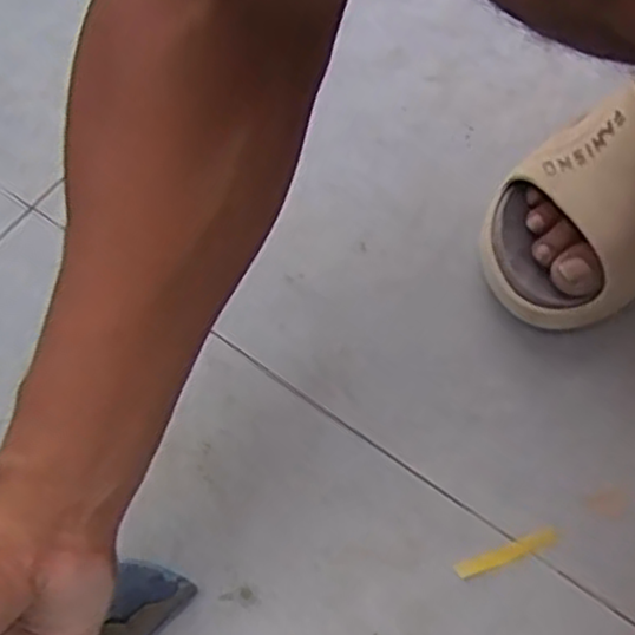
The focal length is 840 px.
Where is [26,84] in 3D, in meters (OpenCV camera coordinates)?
(-0.191, -0.153, 0.601)

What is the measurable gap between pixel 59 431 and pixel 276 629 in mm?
168

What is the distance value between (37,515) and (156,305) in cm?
10.0

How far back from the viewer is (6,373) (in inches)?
20.51

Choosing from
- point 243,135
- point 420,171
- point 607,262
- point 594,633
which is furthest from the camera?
point 420,171

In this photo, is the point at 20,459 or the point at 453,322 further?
the point at 453,322

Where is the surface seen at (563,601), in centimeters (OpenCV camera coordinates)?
(13.5, 15.6, 44.1)

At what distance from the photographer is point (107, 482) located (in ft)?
1.212

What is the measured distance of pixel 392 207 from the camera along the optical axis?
0.566m

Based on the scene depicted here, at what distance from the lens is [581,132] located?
0.517m

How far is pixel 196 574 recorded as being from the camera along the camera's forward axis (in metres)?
0.460

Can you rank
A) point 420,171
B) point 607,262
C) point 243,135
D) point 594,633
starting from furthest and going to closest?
1. point 420,171
2. point 607,262
3. point 594,633
4. point 243,135

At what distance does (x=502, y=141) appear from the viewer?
58.6 cm

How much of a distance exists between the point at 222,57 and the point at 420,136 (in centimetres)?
28.7

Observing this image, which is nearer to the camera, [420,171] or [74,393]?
[74,393]

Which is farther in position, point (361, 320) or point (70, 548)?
point (361, 320)

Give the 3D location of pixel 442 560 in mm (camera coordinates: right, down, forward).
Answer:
(68, 133, 450)

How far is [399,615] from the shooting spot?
1.445ft

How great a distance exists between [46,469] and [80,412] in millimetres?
27

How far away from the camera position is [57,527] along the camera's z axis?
36.1 cm

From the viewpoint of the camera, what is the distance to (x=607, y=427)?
1.568ft

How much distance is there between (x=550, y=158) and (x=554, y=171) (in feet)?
0.034

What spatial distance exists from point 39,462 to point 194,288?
0.315 feet
